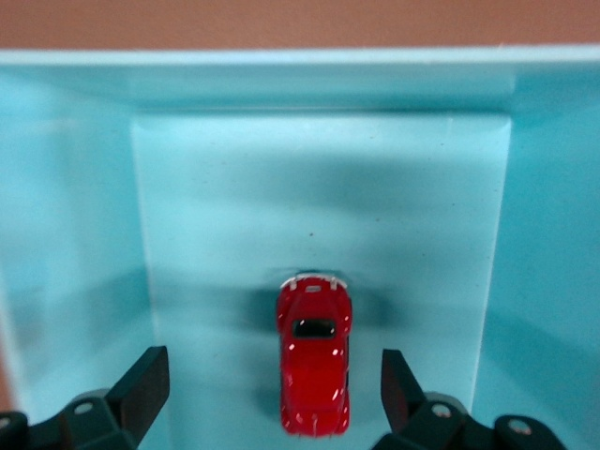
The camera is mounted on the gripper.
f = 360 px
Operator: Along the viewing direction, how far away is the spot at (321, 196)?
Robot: about 21.7 cm
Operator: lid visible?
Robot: no
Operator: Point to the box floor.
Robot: (235, 207)
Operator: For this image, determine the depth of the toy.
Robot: about 20.1 cm
